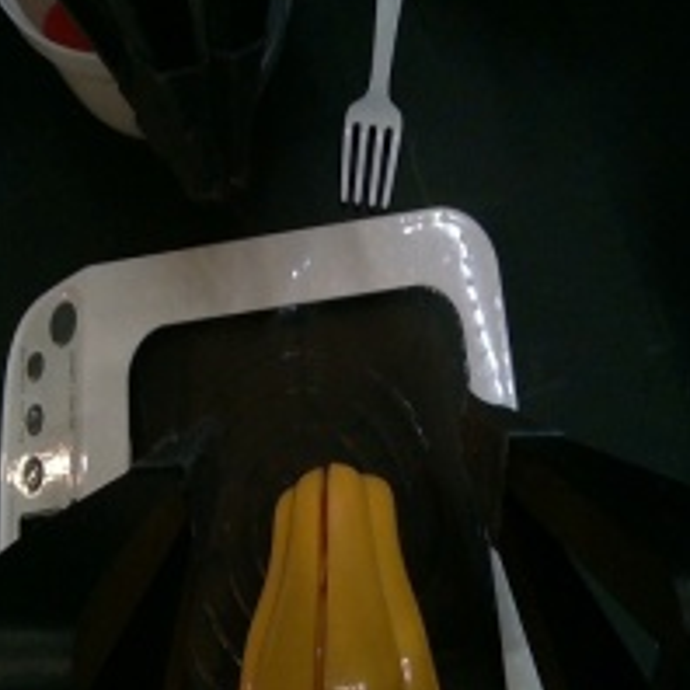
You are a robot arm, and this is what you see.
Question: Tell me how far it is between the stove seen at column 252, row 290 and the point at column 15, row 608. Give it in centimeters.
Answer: About 12.7 centimeters.

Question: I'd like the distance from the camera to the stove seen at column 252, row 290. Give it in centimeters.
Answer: About 18.9 centimeters.

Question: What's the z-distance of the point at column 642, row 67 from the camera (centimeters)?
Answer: About 24.3 centimeters.

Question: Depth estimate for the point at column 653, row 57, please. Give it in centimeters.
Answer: About 24.4 centimeters.

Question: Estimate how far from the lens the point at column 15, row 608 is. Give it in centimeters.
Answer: About 7.0 centimeters.

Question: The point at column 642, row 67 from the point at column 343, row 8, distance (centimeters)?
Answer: About 13.2 centimeters.

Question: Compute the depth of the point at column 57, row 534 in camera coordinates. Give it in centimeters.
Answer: About 8.6 centimeters.

